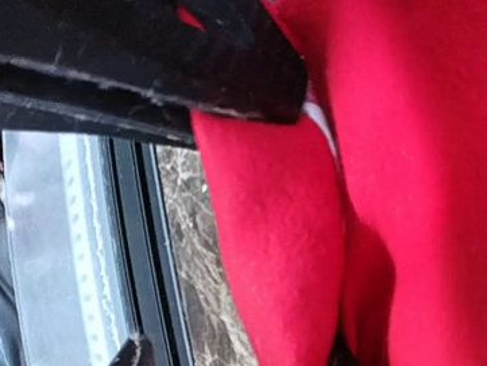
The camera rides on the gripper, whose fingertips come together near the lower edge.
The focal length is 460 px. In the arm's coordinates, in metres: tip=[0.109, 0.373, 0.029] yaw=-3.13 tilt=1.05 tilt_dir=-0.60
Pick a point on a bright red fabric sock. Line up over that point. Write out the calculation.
Bright red fabric sock: at (484, 38)
Going straight down, the gripper lands at: (283, 346)
Gap right in the image ≈ 0.038 m
Gap up in the image ≈ 0.054 m
Image right, in the arm's axes = (cos(yaw), sin(yaw)) = (cos(-3.13), sin(-3.13)) = (-1.000, -0.012)
Image up, in the arm's axes = (-sin(yaw), cos(yaw)) = (0.012, -1.000)
Move = gap right × image right + gap up × image up = 0.038 × (-1.000, -0.012) + 0.054 × (0.012, -1.000) = (-0.037, -0.054) m
New position = tip + move = (0.109, 0.373) + (-0.037, -0.054) = (0.072, 0.319) m
Length of the move = √((-0.037)² + (-0.054)²) = 0.065 m
Lined up already (within 0.02 m)? 0.065 ≥ 0.02, so no
